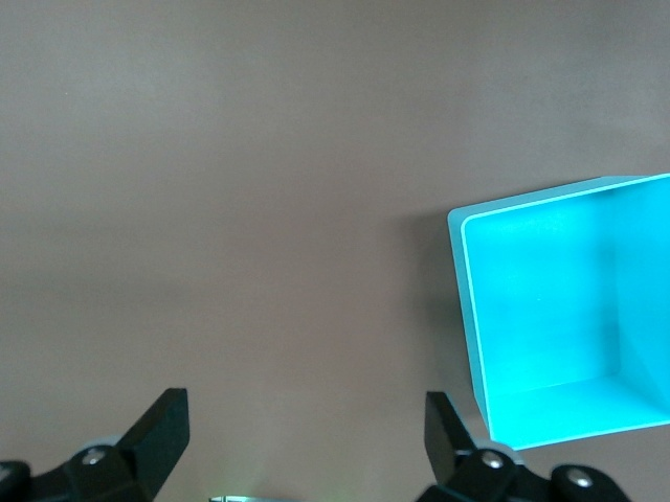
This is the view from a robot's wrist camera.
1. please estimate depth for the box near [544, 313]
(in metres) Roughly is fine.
0.58 m.
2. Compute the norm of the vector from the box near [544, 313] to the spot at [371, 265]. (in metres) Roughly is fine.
0.26 m.
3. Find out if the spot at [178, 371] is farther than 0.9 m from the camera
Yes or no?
No.
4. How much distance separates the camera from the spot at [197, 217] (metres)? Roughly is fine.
0.55 m.
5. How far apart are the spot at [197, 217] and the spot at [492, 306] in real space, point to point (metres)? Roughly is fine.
0.43 m.
